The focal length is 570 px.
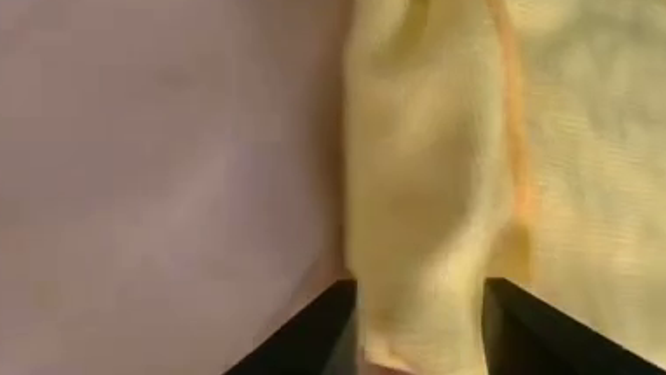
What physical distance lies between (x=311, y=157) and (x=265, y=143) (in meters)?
0.01

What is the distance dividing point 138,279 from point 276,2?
7.6cm

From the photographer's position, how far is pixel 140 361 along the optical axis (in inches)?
4.61

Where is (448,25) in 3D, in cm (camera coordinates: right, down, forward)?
(3.2, -4.4, 15.5)

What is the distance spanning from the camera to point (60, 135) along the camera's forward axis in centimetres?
12.1

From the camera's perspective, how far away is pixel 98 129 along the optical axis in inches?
4.87

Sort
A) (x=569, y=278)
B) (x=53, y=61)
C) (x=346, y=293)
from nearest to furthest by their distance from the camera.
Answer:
1. (x=346, y=293)
2. (x=53, y=61)
3. (x=569, y=278)

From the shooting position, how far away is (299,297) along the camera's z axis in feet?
0.43

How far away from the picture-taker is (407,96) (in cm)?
14.7

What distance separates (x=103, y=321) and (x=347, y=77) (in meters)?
0.08

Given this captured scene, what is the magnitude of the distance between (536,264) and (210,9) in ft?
0.36

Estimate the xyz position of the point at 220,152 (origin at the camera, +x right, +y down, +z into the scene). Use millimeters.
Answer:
(-26, -8, 133)

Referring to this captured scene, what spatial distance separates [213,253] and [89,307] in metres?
0.03

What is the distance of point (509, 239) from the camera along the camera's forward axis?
152mm

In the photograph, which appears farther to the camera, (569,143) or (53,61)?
(569,143)

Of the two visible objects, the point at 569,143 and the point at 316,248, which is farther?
the point at 569,143

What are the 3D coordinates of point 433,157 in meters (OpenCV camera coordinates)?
(0.026, -0.008, 0.144)

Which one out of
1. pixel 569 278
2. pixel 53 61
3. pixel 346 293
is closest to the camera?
pixel 346 293

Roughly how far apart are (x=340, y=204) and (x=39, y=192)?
2.58 inches

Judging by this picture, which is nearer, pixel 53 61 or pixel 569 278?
pixel 53 61

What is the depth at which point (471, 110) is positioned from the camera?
0.15 meters

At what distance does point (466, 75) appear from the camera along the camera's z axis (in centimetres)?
15.0

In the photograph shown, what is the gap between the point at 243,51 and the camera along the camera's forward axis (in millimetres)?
140
